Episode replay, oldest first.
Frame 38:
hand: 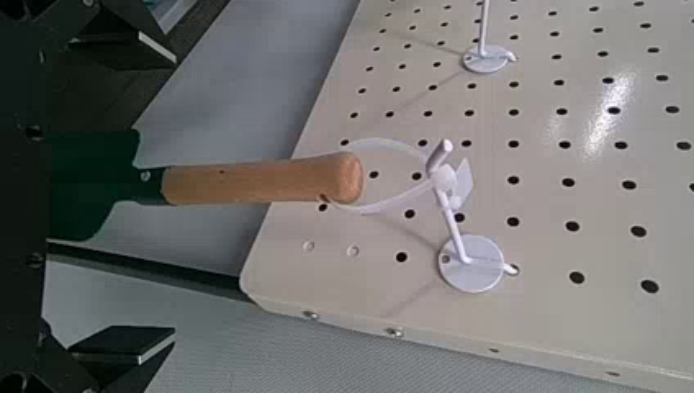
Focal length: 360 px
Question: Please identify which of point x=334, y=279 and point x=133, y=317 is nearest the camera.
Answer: point x=334, y=279

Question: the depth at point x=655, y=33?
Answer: 24.8 centimeters

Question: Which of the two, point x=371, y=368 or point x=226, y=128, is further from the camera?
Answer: point x=226, y=128

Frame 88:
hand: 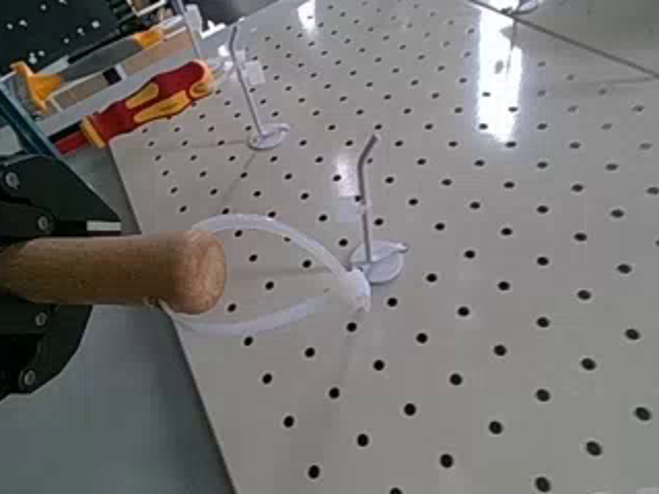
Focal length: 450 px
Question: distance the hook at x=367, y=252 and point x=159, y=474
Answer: 18.6 centimeters

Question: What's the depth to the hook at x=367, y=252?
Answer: 27.7 centimeters

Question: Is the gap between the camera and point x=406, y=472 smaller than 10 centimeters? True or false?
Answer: false

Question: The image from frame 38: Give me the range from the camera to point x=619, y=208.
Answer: 18.5 centimeters

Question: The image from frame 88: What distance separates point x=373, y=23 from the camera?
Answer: 48.4 centimeters

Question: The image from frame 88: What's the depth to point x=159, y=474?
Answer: 26.2 centimeters

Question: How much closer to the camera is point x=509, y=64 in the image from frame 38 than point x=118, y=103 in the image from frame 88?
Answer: 4.1 centimeters

